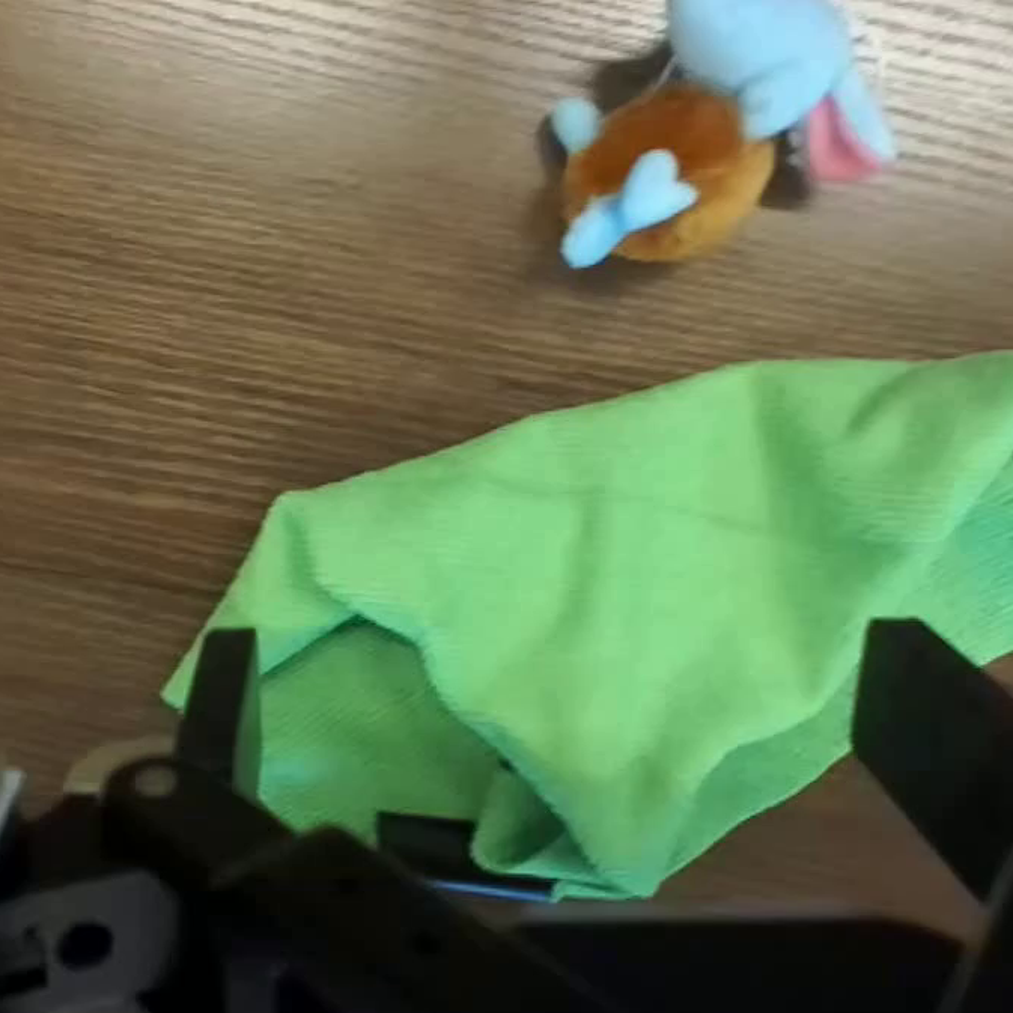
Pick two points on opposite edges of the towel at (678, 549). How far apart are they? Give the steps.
Actual span ≈ 11.7 cm
Edge pixels: (638, 391), (747, 818)
Span in the image = √((747 − 638)² + (818 − 391)²) = 441 px
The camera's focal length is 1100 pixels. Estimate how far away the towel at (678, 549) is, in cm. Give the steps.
Distance from the camera = focal length × actual span ÷ span in the image = 1100 × 11.7 ÷ 441 = 29.2 cm
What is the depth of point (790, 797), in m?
0.320
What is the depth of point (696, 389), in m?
0.289
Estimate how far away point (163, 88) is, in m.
0.284
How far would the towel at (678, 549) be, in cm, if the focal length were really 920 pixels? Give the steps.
Distance from the camera = focal length × actual span ÷ span in the image = 920 × 11.7 ÷ 441 = 24.4 cm
